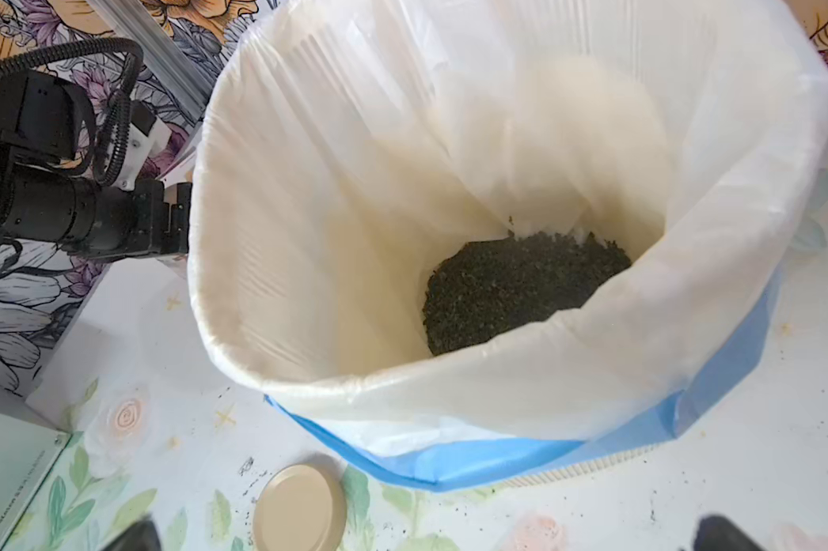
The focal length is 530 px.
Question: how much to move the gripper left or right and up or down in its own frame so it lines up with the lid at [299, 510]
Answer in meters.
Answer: In the end effector's frame, pointing the fingers straight at the lid at [299, 510] calls for a shift of 0.111 meters left and 0.311 meters down.

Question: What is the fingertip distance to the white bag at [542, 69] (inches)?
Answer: The fingertips are 12.1 inches from the white bag at [542, 69].

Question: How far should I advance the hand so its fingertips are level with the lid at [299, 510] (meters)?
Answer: 0.247 meters in the pointing direction.

